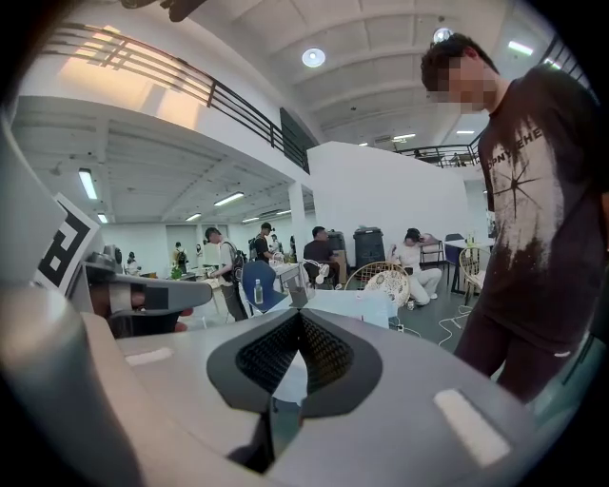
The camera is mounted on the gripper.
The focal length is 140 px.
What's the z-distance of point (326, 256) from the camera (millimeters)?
Around 2280 mm.
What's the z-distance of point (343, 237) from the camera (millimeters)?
Around 3086 mm.
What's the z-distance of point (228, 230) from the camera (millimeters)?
Around 5876 mm.
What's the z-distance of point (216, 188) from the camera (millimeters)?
Around 3320 mm.
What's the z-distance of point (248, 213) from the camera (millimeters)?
Around 5710 mm.
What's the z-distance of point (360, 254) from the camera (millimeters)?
Around 2720 mm.
